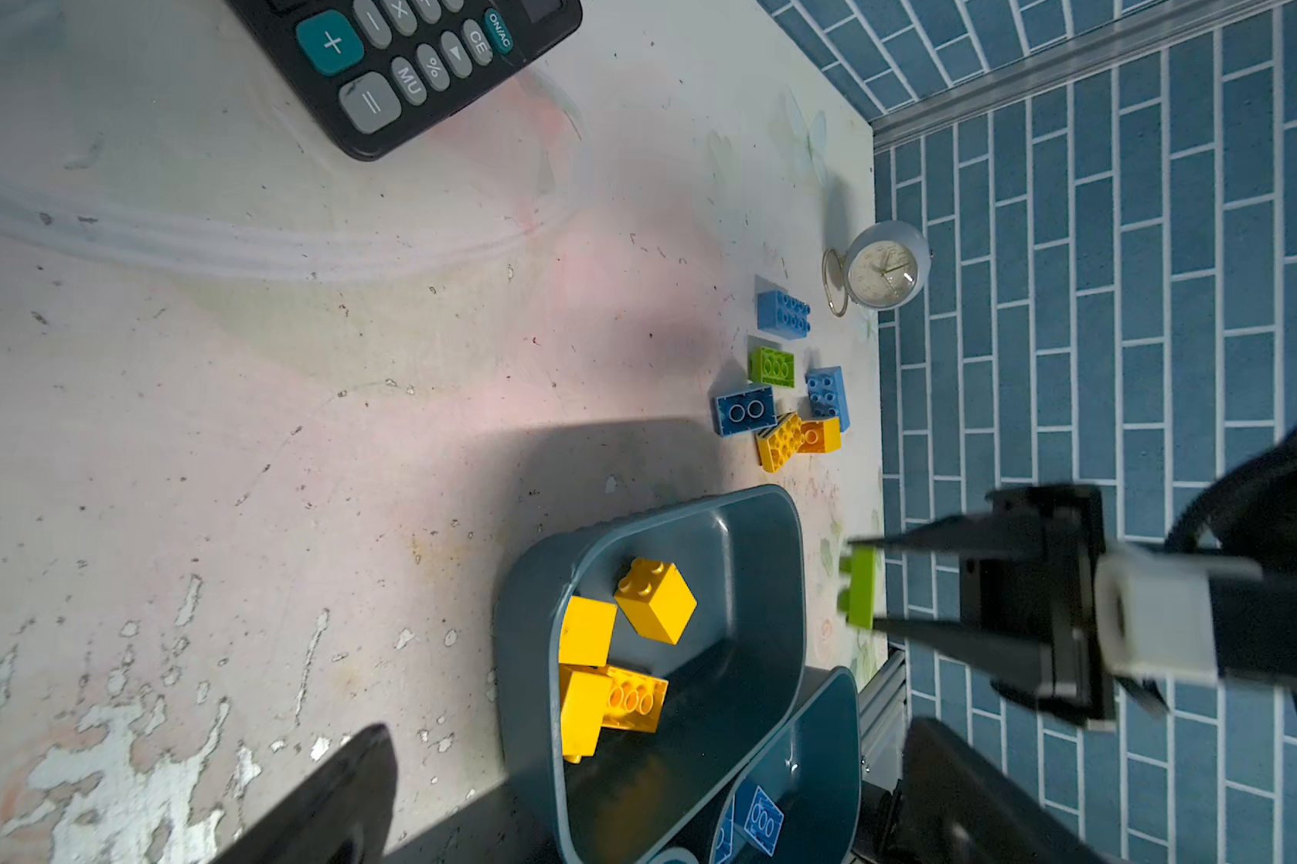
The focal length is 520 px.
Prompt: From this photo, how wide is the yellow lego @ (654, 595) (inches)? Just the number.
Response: 2.0

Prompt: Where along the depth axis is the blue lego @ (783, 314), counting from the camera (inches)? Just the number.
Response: 18.9

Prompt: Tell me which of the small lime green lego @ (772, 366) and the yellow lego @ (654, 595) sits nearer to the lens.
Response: yellow lego

